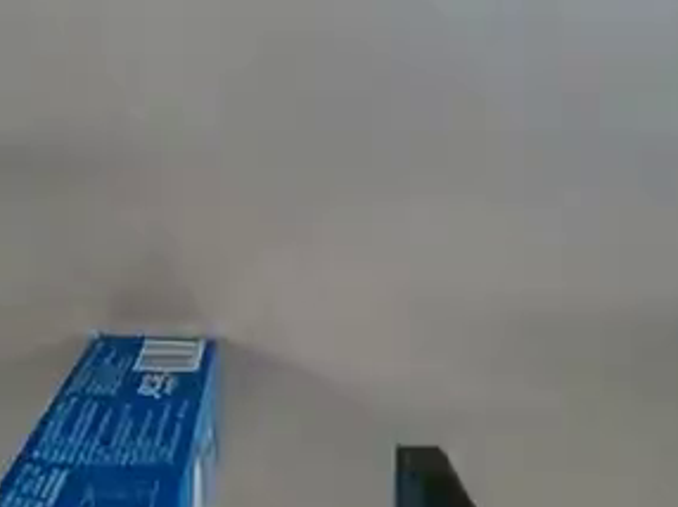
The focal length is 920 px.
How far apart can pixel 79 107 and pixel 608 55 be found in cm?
21.3

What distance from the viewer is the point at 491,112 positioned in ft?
1.243

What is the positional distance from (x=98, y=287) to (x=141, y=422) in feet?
0.308

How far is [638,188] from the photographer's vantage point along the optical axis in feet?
1.284

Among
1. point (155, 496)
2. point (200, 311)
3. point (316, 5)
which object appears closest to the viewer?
point (155, 496)

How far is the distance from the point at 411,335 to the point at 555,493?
0.302 feet

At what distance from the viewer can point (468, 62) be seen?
0.373m

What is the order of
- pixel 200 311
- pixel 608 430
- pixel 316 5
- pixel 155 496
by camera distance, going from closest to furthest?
pixel 155 496
pixel 316 5
pixel 200 311
pixel 608 430

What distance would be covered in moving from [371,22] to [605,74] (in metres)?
0.095

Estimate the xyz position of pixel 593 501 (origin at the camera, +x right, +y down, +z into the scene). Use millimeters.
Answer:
(104, 102, 422)

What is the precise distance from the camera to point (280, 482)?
0.410m

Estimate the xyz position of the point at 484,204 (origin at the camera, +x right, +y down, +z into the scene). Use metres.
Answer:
(0.058, -0.021, 0.388)

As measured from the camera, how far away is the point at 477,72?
0.374 metres

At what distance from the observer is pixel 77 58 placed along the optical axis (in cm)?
35.9

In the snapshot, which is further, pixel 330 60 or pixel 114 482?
pixel 330 60

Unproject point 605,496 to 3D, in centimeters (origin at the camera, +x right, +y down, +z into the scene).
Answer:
(10.9, 10.0, 42.2)

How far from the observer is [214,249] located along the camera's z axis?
38.3cm

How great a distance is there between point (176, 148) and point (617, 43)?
180 millimetres

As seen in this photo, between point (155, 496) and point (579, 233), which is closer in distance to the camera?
point (155, 496)

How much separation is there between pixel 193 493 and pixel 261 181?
13.6cm

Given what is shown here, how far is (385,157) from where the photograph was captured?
0.380 m

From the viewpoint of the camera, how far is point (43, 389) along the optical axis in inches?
15.39
